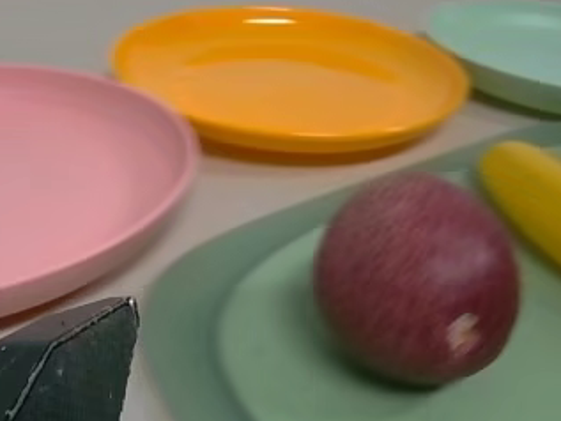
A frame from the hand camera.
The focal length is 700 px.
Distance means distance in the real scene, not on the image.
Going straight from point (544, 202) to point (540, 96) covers 15.0 centimetres.
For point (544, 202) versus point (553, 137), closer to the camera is point (544, 202).
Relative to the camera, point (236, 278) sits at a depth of 24.0 centimetres.
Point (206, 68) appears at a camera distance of 41.7 centimetres.
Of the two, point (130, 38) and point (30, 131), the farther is point (130, 38).
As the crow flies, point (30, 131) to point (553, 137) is 26.4 centimetres.
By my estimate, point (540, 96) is 39.5 centimetres from the camera.
